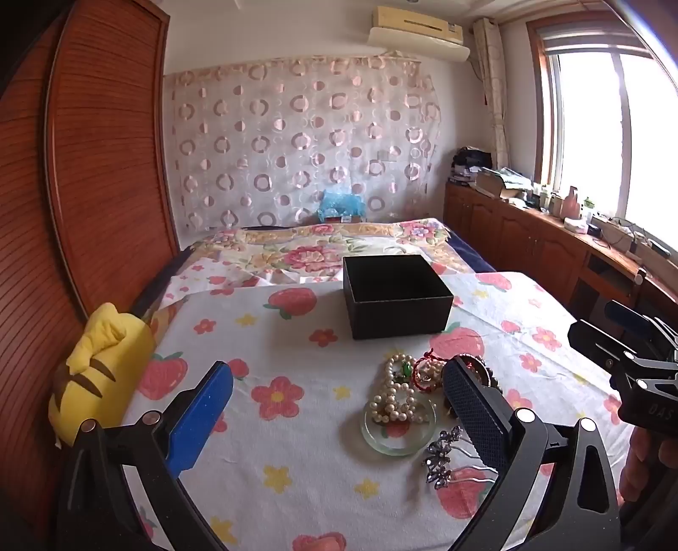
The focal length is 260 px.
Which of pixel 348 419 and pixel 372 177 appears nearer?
pixel 348 419

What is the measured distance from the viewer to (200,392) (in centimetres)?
7.8

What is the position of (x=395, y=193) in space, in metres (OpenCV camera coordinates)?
(0.492, -0.810, 2.108)

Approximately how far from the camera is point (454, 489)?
0.498ft

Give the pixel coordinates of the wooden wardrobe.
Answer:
(85, 169)

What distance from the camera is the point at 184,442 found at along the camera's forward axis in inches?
2.38

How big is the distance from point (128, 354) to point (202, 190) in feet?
6.15

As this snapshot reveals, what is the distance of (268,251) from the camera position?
126.9 centimetres

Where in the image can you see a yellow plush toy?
(99, 364)

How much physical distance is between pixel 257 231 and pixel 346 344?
4.163 ft

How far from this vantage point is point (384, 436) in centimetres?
20.8

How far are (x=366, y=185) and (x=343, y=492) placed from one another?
7.188 ft

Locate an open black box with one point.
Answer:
[396, 294]

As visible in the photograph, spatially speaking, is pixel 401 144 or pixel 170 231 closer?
pixel 170 231

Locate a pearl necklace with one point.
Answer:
(396, 391)

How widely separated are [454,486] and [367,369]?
160 millimetres

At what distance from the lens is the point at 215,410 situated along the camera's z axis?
85 millimetres

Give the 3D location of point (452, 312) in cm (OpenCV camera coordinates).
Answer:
(17.1, 3.6, 36.5)

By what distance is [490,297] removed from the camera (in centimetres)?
39.7

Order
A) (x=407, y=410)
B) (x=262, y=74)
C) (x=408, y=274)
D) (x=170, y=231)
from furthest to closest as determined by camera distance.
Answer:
(x=262, y=74) → (x=170, y=231) → (x=408, y=274) → (x=407, y=410)

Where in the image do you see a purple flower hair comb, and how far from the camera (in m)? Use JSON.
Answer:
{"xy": [443, 456], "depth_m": 0.173}

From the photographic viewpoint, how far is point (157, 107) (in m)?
0.78

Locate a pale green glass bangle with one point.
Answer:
(398, 424)
